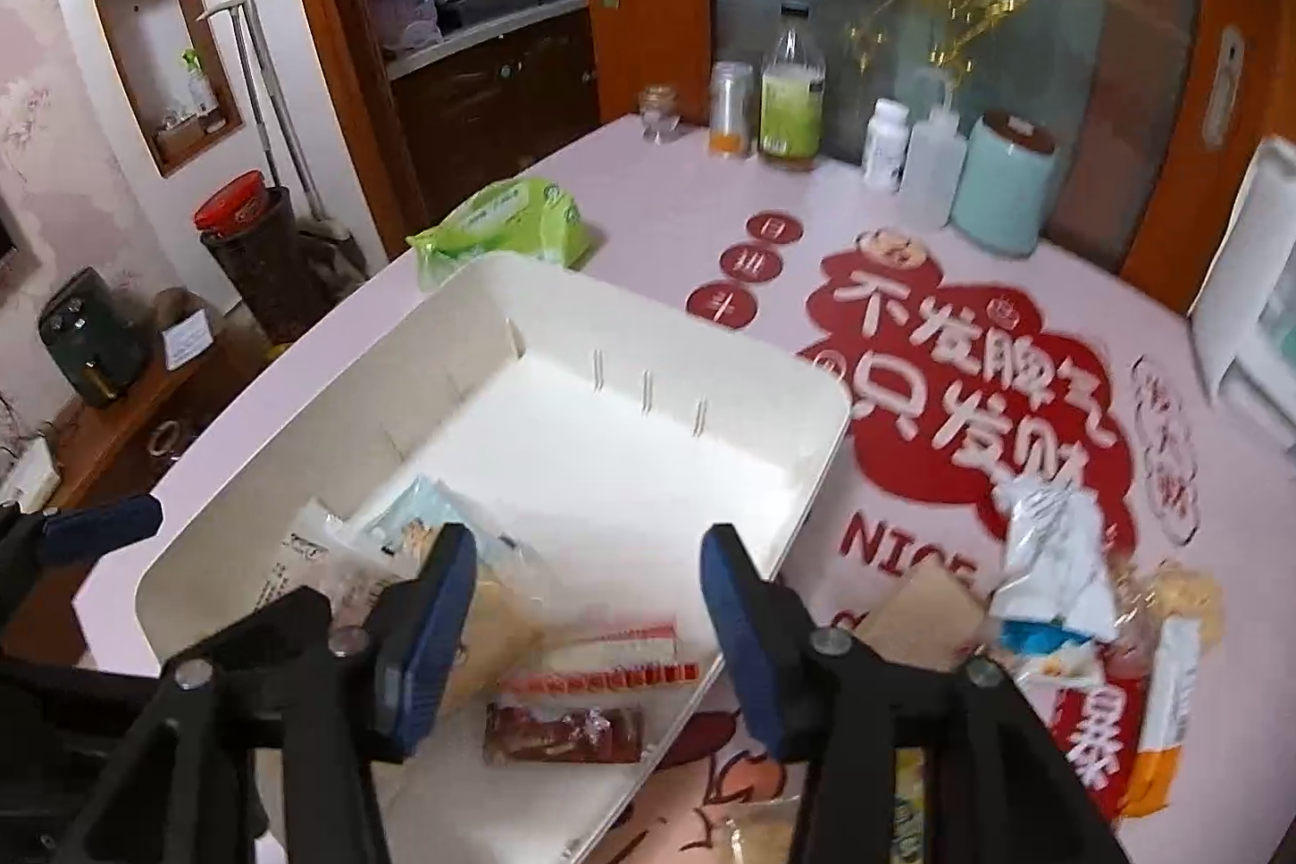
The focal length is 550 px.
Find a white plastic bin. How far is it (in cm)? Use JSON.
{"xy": [765, 405], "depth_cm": 28.7}
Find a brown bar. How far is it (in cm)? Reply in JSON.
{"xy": [566, 733], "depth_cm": 21.7}
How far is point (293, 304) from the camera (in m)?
1.249
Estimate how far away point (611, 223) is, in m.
0.512
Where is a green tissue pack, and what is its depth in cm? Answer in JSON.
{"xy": [514, 225], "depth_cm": 44.0}
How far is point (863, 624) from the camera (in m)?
0.242
